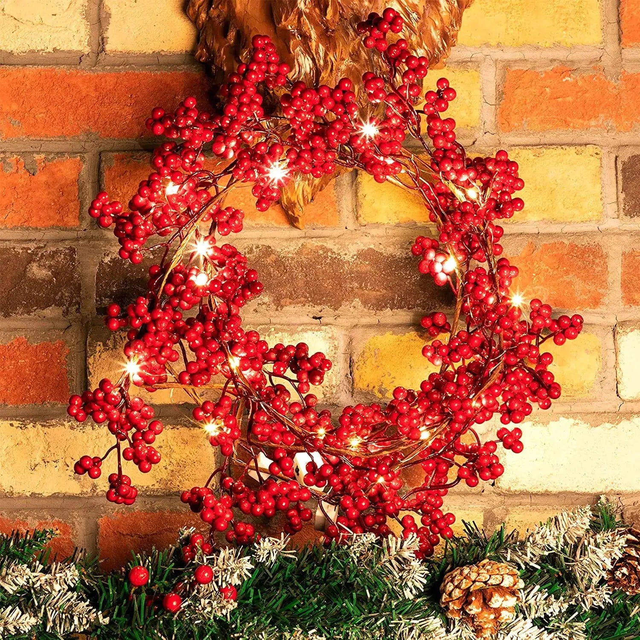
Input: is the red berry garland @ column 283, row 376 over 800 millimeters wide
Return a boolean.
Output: False
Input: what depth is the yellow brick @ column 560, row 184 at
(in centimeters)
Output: 96.8 centimeters
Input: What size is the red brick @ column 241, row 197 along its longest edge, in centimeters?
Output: 21.4 centimeters
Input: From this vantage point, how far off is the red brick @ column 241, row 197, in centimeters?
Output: 96.4 centimeters
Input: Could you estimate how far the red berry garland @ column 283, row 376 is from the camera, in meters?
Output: 0.894 meters
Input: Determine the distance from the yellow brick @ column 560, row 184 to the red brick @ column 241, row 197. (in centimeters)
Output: 28.7 centimeters
